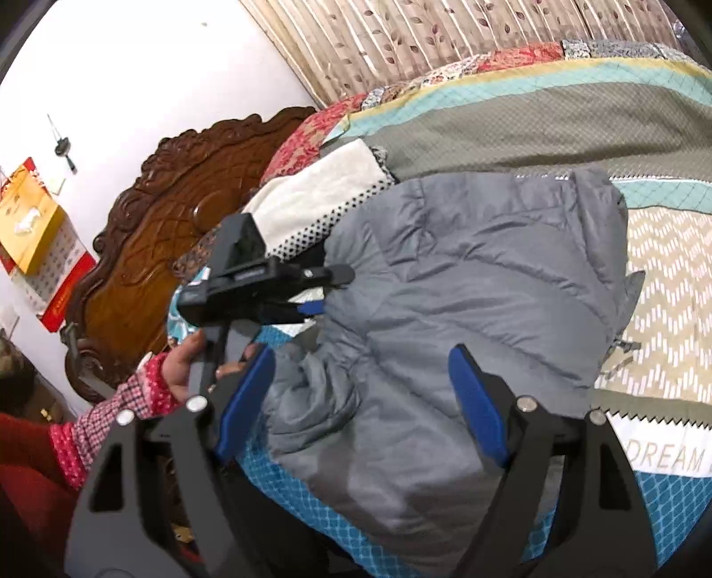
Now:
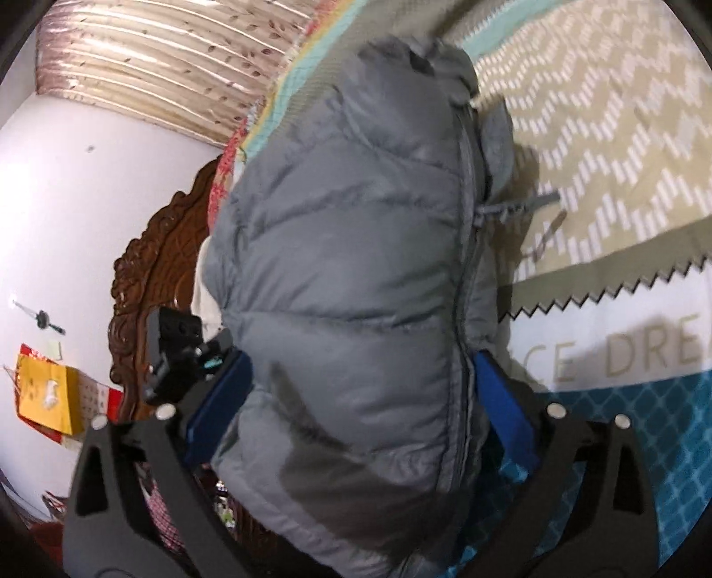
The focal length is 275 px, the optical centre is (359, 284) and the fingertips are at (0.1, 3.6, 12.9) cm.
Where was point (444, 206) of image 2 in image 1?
[609, 327]
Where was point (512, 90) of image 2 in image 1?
[633, 256]
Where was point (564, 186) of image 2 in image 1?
[640, 346]
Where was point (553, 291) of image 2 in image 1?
[611, 403]
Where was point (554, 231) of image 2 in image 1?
[623, 367]
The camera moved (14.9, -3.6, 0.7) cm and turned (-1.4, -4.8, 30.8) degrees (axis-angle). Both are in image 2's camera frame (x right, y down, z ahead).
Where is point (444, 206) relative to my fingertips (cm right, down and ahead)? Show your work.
Match in image 1: (609, 327)
Lens distortion: too large to triangulate
Depth by eye ≈ 11.9 cm
Right of the camera ≈ 3.9 cm
Down from the camera ≈ -3.6 cm
From the fingertips = (right, down, depth) − fingertips = (3.9, -3.6, 11.9) − (0.1, 3.6, 12.9) = (3.8, -7.2, -1.0) cm
Would the fingertips close on that exact spot? no
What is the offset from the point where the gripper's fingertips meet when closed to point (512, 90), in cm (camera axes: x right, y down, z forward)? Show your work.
Match in image 1: (633, 256)
Lens distortion: too large to triangulate
Depth by eye ≈ 16.3 cm
Right of the camera ≈ 13.2 cm
Down from the camera ≈ -16.7 cm
From the fingertips = (right, down, depth) − fingertips = (13.2, -16.7, 16.3) − (0.1, 3.6, 12.9) = (13.1, -20.3, 3.4) cm
Would the fingertips close on that exact spot? no
